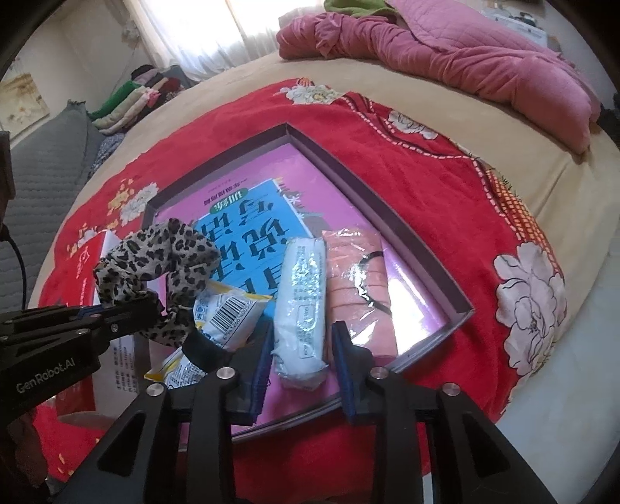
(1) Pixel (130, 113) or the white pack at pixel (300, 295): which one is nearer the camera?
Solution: white pack at pixel (300, 295)
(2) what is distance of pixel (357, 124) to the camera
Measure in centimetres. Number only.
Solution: 27.1
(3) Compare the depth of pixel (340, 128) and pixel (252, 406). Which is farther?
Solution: pixel (340, 128)
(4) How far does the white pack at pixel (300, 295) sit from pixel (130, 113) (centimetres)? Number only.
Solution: 200.0
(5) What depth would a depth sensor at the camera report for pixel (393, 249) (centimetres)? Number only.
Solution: 17.2
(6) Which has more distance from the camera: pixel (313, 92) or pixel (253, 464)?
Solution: pixel (313, 92)
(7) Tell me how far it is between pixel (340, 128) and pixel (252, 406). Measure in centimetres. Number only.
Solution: 31.8
